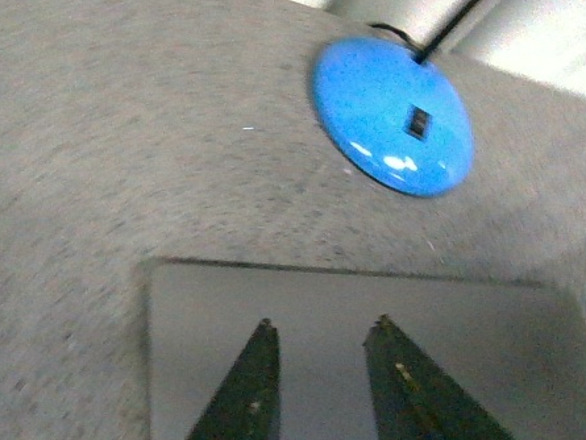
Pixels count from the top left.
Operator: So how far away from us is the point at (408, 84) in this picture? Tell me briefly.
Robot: Relative to the camera, the point at (408, 84) sits at a depth of 38.1 centimetres.
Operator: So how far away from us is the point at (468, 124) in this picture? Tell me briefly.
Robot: Relative to the camera, the point at (468, 124) sits at a depth of 41.7 centimetres.
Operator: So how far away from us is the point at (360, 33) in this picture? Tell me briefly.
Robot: Relative to the camera, the point at (360, 33) sits at a depth of 43.4 centimetres.
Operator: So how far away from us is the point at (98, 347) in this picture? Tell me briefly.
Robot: Relative to the camera, the point at (98, 347) sits at a depth of 21.8 centimetres.
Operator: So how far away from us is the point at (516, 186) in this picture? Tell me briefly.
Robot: Relative to the camera, the point at (516, 186) sits at a depth of 44.5 centimetres.
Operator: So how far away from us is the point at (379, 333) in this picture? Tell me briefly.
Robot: Relative to the camera, the point at (379, 333) sits at a depth of 9.5 centimetres.
